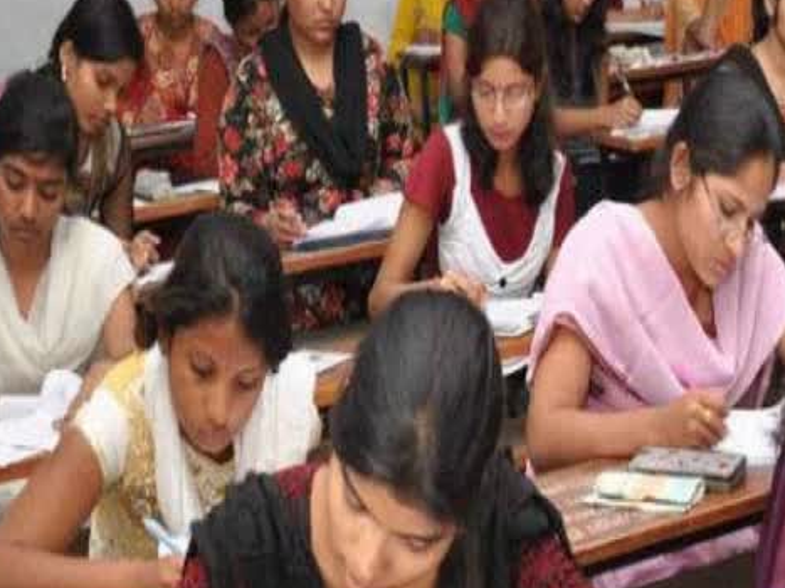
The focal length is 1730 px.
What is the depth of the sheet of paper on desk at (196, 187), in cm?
492.6
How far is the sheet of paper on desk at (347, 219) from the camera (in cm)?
397.3
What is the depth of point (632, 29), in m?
7.52
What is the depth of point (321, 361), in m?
3.23
